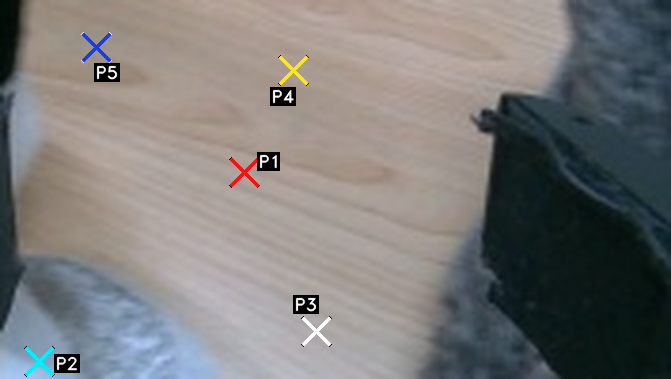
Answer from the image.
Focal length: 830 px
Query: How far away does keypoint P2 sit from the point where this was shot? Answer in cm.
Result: Keypoint P2 sits about 20.2 cm away.
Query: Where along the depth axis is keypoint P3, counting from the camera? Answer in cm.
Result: Close to 21.1 cm.
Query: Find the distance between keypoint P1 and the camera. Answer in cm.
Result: Maybe 23.8 cm.
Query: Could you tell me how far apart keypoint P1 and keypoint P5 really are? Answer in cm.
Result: I'd say 7.4 cm.
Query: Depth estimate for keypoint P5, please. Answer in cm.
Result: 26.6 cm or so.
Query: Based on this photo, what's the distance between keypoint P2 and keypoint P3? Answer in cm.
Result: Close to 6.9 cm.
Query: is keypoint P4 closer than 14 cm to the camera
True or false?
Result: False.
